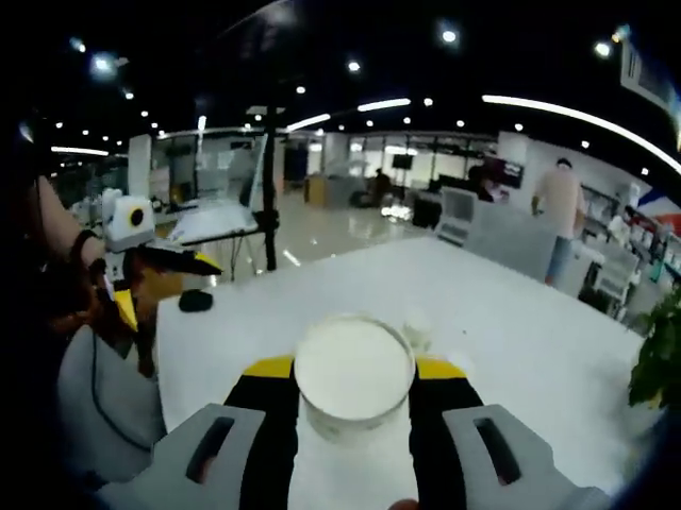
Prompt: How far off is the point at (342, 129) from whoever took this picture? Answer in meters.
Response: 5.211 m, roughly.

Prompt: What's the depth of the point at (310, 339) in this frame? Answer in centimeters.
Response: Maybe 9.8 cm.

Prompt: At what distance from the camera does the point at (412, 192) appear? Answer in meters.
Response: 4.878 m or so.

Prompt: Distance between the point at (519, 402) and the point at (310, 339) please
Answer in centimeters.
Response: Estimated: 42.2 cm.

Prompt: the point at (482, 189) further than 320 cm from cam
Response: No

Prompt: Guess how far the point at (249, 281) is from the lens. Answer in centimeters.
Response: 59.8 cm from the camera.

